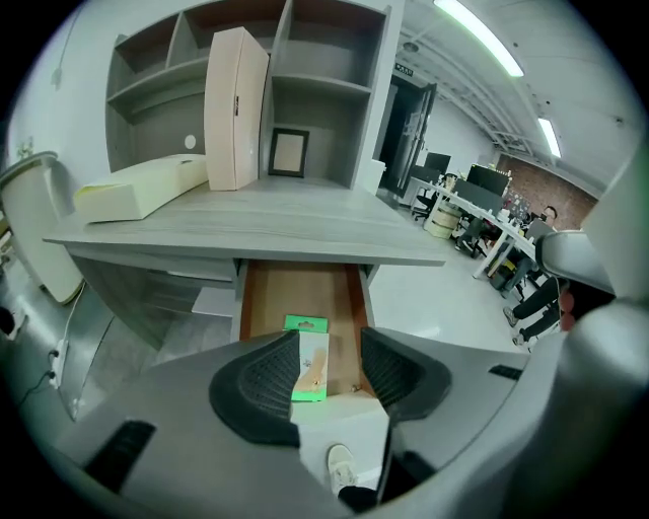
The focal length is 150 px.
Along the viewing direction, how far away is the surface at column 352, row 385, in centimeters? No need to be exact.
The camera is separated from the surface at column 352, row 385 by 20 cm.
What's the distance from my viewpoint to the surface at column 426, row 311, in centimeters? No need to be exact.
Seen from the camera, the surface at column 426, row 311 lies at a depth of 101 cm.
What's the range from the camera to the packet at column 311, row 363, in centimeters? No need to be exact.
Looking through the camera, the packet at column 311, row 363 is about 20 cm away.
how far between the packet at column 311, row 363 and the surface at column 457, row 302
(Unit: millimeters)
The direct distance between the packet at column 311, row 363 and the surface at column 457, row 302 works out to 1587 mm.
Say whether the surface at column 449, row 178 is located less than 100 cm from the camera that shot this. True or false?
false
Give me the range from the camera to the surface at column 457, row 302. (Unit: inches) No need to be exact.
In this image, the depth of the surface at column 457, row 302 is roughly 44 in.
